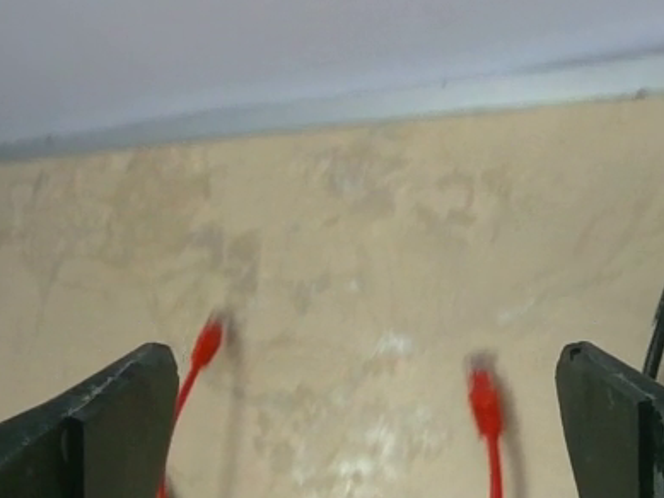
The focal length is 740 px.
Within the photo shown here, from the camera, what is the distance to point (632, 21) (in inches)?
14.90

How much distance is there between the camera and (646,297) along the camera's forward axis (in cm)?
33.0

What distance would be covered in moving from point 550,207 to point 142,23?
0.301m

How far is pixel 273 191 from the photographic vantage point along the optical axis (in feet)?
1.635

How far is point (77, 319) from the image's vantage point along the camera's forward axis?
56.7 centimetres

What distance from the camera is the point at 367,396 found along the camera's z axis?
1.298 ft

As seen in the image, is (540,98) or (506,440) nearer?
(506,440)

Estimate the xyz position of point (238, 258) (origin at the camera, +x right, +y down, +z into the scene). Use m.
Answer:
(-0.061, 0.007, 0.494)

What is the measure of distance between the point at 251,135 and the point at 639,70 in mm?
266

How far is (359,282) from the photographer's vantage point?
16.88 inches

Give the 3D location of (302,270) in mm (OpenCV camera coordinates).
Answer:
(-17, 13, 457)

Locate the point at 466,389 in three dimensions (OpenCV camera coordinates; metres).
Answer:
(0.067, 0.070, 0.364)

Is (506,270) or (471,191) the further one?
(471,191)

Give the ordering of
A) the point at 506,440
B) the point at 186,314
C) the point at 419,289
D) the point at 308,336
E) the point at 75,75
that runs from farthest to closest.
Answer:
the point at 75,75
the point at 186,314
the point at 308,336
the point at 419,289
the point at 506,440

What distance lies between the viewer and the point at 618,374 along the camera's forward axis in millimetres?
118

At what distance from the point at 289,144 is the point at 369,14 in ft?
0.364

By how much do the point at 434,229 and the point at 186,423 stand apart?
0.196m

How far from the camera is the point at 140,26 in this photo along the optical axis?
51.1cm

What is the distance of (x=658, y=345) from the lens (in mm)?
316

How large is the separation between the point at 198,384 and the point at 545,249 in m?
0.232

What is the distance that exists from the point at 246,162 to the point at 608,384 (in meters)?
0.430

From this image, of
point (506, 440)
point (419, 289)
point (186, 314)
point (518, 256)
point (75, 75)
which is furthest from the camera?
point (75, 75)
